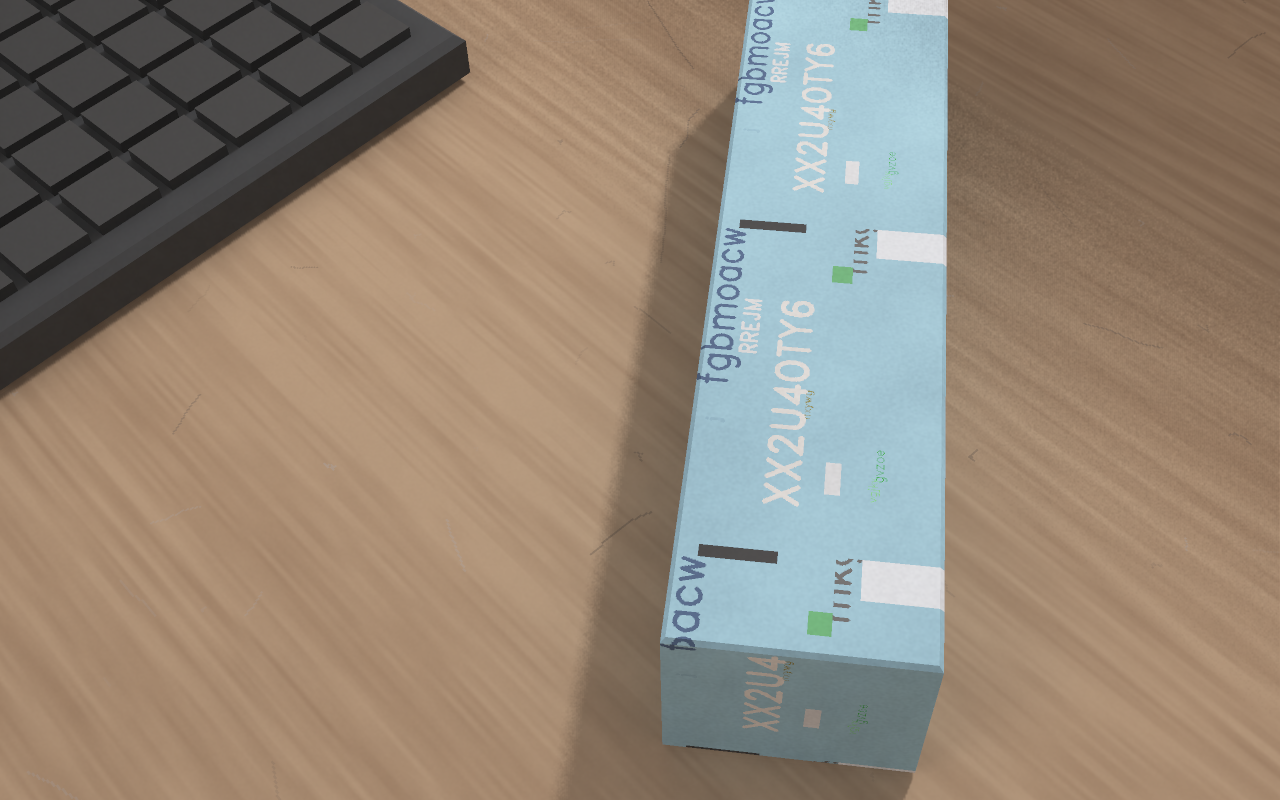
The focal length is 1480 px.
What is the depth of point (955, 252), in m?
0.340
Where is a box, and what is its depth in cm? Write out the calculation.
Location: (820, 401)
Edges: (696, 383), (945, 386)
Span in pixels = sqrt((945 - 696)^2 + (386 - 383)^2) = 249 px
Actual span ≈ 4.5 cm
Distance from the camera = focal length * actual span / span in pixels = 1480 * 4.5 / 249 = 26.7 cm
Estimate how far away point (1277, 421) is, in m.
0.308
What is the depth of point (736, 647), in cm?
23.5
